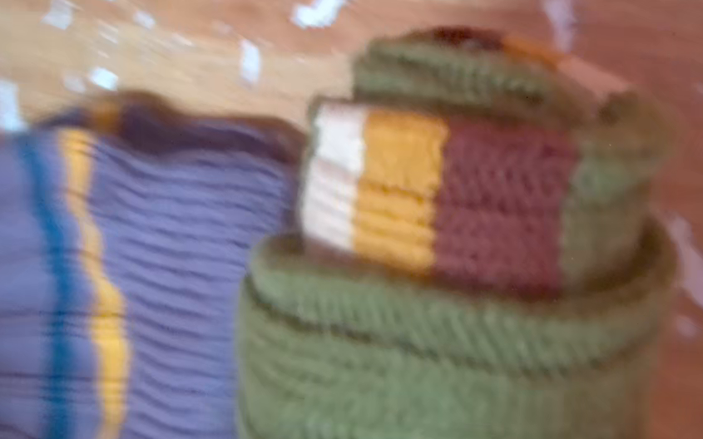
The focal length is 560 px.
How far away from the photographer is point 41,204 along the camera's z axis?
0.14m

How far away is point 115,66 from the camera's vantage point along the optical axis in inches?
5.64

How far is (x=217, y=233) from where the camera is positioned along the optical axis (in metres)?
0.11

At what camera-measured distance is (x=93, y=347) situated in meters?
0.14

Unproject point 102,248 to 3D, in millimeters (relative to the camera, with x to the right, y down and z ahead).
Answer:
(-53, 5, 130)

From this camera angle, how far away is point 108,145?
0.12 metres

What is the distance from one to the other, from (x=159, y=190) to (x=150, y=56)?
0.04m

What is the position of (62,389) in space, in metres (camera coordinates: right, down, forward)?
(-0.065, 0.036, 0.142)

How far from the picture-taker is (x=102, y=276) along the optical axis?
0.13 metres

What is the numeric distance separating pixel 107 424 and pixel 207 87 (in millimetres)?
72

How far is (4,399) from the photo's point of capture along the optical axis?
0.15 meters

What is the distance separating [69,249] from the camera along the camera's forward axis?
13.7 cm

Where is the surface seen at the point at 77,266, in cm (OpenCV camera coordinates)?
(-6.0, 0.9, 13.6)

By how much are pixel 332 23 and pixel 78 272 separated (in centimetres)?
7.8

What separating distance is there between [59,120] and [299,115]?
0.06 meters

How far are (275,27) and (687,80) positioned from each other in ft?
0.27

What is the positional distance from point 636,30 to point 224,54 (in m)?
0.09

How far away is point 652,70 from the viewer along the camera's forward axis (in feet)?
0.29
